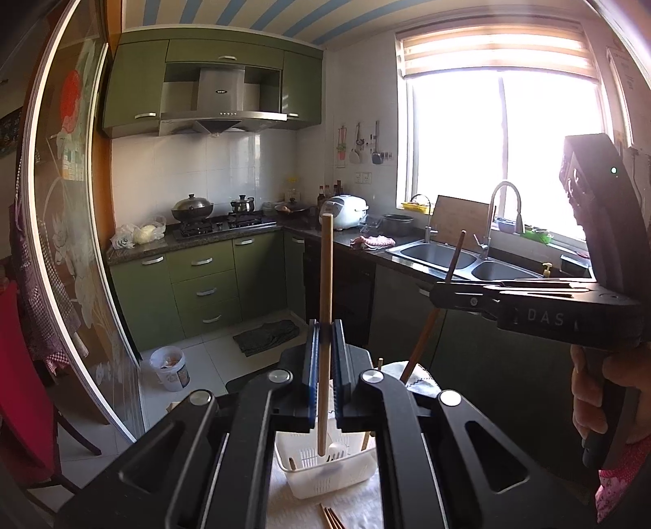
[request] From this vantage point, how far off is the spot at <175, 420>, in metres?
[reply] Approximately 0.054 metres.
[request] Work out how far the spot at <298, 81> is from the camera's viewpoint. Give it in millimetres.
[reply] I'd say 1663 millimetres.
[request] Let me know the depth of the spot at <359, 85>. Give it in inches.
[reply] Close to 62.8 inches.
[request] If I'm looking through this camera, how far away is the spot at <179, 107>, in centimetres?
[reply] It's about 147.3 centimetres away.
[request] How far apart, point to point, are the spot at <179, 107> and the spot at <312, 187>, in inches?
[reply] ~55.4 inches
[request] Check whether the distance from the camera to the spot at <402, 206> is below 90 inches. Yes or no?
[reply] yes
